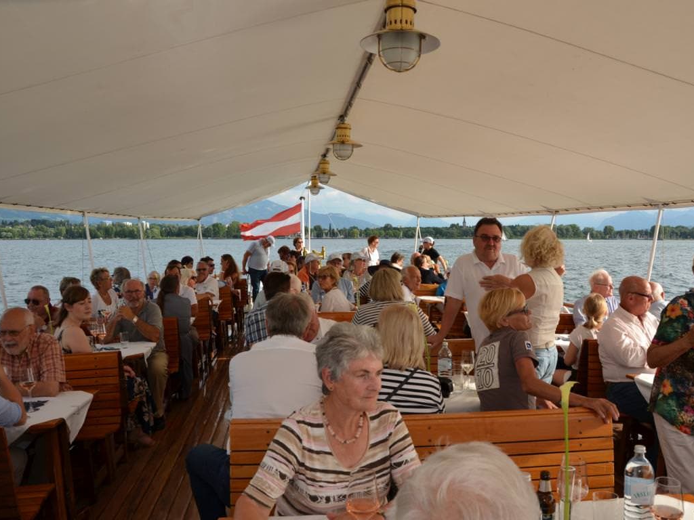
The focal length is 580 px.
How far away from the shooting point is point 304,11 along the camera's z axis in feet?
11.6

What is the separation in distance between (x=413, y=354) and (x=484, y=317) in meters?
0.48

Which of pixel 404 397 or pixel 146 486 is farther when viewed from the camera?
pixel 146 486

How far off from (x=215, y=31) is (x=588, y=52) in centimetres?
230

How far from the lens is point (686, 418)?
2.72 metres

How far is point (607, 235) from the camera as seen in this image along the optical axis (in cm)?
1104

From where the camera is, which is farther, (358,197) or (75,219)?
(358,197)

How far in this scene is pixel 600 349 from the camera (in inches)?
168

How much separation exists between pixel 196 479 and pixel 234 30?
2469 millimetres

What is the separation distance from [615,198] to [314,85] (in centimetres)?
441

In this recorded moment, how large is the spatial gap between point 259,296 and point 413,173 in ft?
18.5

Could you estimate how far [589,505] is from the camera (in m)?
1.80

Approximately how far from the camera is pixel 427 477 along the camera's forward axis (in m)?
1.04

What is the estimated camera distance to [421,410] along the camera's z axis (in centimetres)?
264

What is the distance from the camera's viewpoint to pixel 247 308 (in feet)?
37.2

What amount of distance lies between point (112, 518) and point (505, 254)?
3087 millimetres

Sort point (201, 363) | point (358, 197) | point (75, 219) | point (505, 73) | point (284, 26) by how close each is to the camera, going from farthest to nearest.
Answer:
point (358, 197), point (75, 219), point (201, 363), point (505, 73), point (284, 26)

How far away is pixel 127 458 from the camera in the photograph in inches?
178

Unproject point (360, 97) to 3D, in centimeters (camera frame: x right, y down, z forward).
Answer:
(15, -177, 637)

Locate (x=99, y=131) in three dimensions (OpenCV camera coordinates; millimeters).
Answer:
(-1968, -1026, 4672)

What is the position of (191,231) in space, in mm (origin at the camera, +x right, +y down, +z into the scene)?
(-5049, -914, 19045)

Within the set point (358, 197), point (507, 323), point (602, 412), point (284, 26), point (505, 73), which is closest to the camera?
point (602, 412)

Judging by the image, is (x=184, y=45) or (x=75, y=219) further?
(x=75, y=219)
